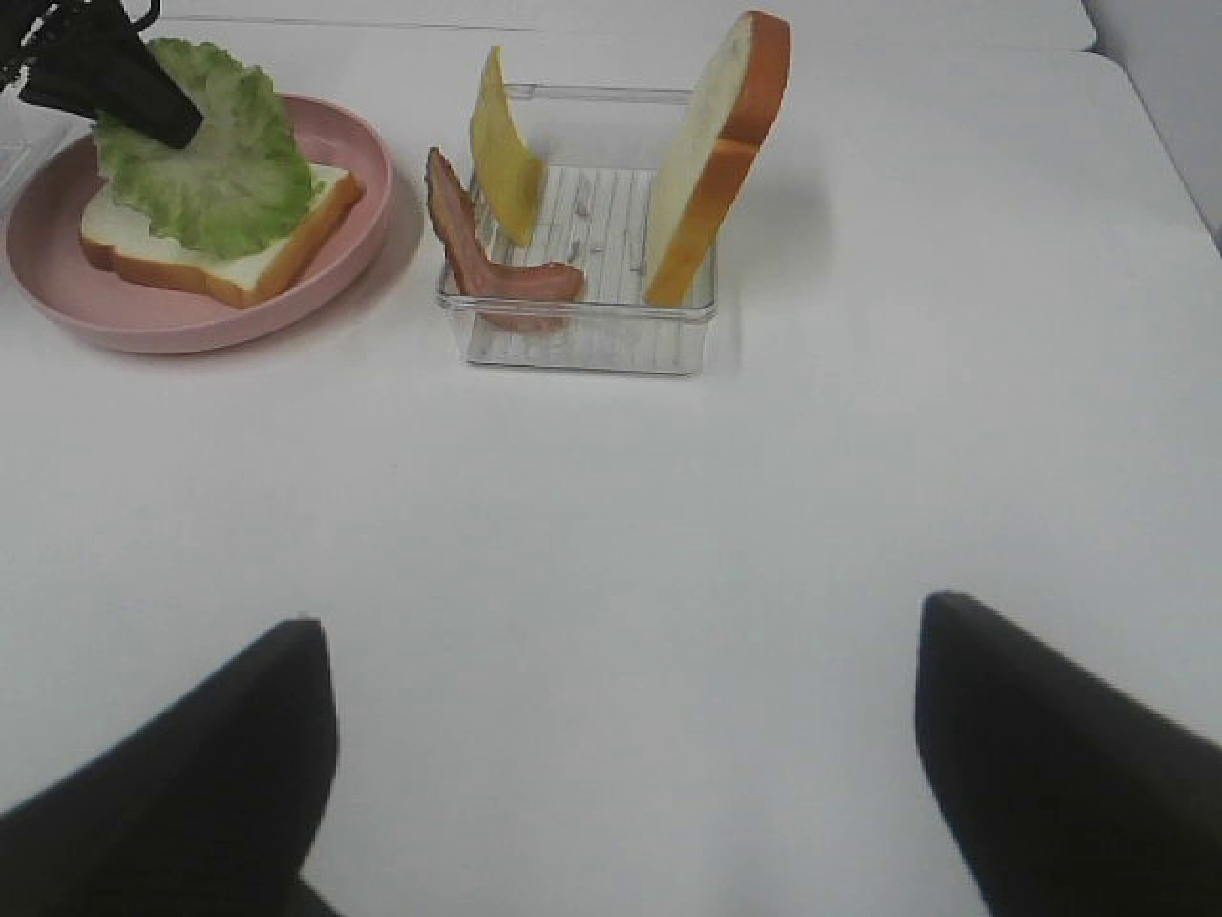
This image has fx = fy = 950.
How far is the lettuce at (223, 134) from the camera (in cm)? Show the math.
Real size ~ 10.1 cm
Endpoints: (155, 234), (265, 74)
Apparent size = sqrt((265 - 155)**2 + (234 - 74)**2) = 194 px
Distance = focal length * real size / apparent size = 950 * 10.1 / 194 = 49.5 cm
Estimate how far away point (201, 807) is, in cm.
8.5
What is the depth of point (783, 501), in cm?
42.8
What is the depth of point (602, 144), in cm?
58.5
